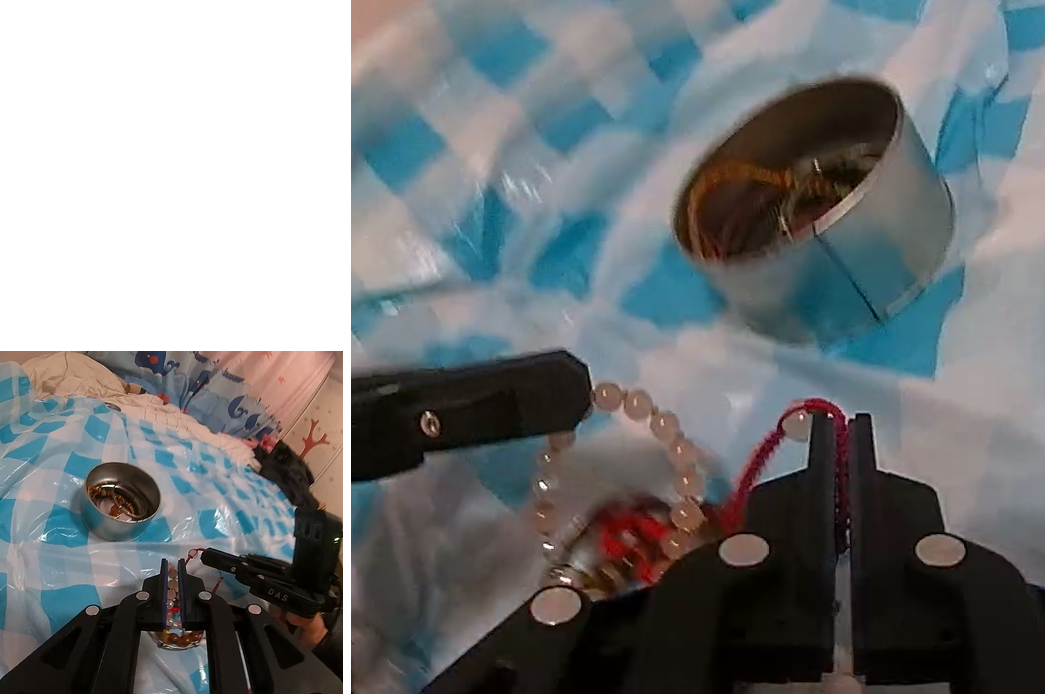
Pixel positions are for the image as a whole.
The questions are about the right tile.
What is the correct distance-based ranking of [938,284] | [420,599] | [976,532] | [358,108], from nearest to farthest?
[976,532], [938,284], [420,599], [358,108]

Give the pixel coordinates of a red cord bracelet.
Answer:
(786, 426)

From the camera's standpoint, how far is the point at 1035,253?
0.156 metres

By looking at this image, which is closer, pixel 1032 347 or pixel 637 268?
pixel 1032 347

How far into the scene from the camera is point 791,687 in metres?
0.125

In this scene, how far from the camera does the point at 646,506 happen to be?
6.95 inches

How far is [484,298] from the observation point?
356 millimetres

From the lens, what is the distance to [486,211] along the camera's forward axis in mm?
384

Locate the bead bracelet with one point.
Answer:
(663, 429)

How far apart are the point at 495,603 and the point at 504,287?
22.2 centimetres

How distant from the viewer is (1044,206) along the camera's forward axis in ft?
0.547

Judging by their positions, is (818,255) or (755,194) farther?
(755,194)

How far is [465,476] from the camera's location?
24.0 centimetres

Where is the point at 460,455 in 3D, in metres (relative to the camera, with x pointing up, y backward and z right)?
(-0.049, -0.253, -0.108)

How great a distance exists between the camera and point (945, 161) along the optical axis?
0.214 metres

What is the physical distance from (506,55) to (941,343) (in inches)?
15.60

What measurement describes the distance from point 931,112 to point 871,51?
81mm

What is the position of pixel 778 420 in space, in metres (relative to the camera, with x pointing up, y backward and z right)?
(-0.023, -0.186, 0.025)

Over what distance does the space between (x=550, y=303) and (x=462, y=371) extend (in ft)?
0.635
